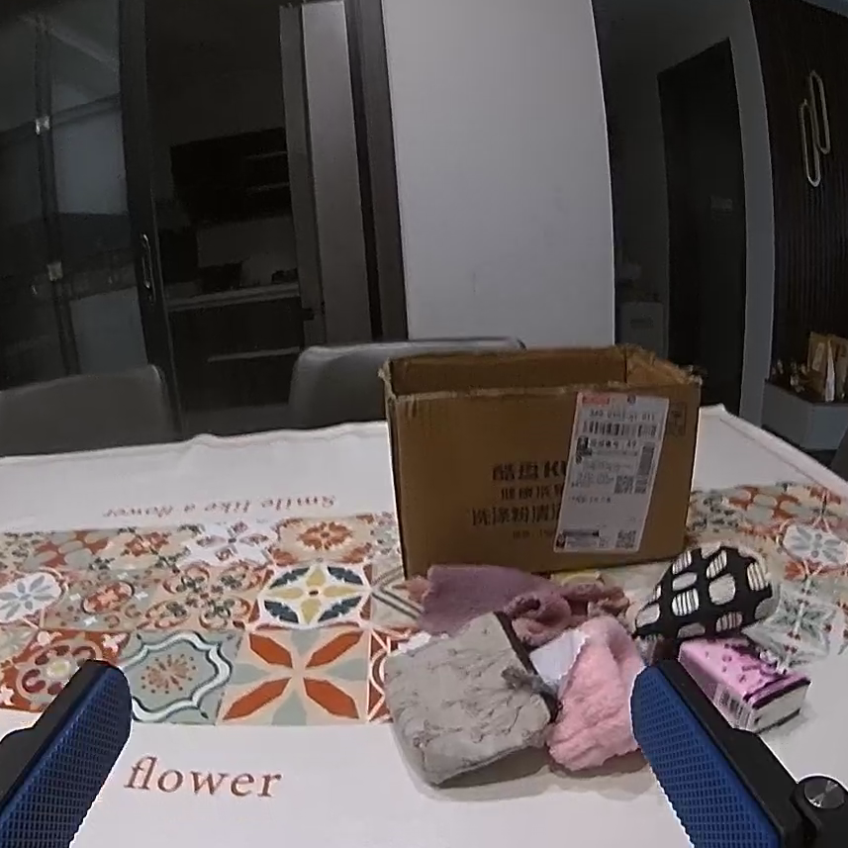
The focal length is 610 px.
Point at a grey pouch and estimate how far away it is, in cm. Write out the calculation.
Location: (462, 696)
Edge pixels: (396, 729), (530, 672)
Size in the image = sqrt((530 - 396)^2 + (729 - 672)^2) = 146 px
Real size: about 7.3 cm
Depth = focal length * real size / size in the image = 610 * 7.3 / 146 = 30.5 cm
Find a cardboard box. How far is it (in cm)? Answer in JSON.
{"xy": [527, 459], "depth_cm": 41.8}
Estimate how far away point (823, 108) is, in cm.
173.8
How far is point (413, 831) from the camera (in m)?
0.257
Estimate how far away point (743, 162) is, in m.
2.201
